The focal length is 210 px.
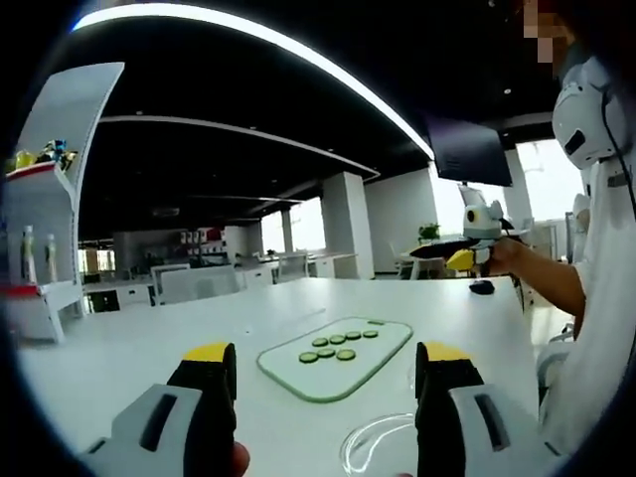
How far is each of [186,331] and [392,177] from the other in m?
5.429

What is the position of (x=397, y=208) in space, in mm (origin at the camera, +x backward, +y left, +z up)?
(-5019, -1823, 845)

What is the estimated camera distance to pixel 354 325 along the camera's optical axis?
1.529ft

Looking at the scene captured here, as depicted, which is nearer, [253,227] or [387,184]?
[387,184]

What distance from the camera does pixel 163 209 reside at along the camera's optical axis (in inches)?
170.07

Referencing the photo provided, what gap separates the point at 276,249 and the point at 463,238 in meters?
5.808

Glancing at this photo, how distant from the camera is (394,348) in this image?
1.065 feet

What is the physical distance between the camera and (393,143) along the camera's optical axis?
3.630 m

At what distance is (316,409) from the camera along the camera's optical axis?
19.6 centimetres

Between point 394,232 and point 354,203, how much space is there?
1.316 m

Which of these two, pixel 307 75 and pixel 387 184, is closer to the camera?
pixel 307 75

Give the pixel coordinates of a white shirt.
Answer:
(596, 328)

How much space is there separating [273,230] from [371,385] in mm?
6011

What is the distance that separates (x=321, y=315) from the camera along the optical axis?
58.4 cm

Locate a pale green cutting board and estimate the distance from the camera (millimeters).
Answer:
[386,348], 329 millimeters

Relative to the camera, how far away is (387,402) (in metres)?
0.192

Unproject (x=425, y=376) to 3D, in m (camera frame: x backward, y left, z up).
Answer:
(-0.069, -0.043, -0.057)

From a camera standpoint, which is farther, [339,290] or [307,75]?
[307,75]

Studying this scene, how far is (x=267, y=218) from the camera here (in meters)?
6.027

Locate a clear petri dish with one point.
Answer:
(378, 442)
